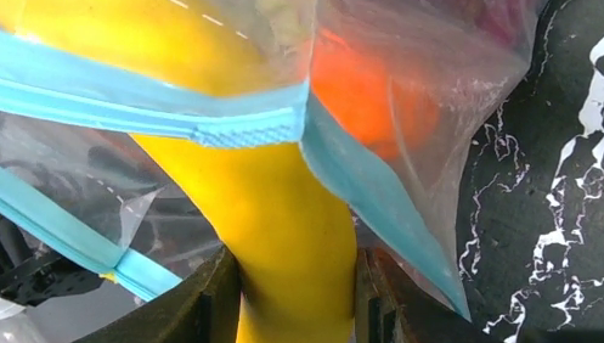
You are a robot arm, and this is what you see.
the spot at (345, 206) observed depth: 0.126 metres
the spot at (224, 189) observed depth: 0.114 metres
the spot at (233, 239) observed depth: 0.122 metres
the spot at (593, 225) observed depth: 0.259 metres
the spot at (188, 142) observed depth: 0.108 metres
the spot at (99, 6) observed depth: 0.098 metres
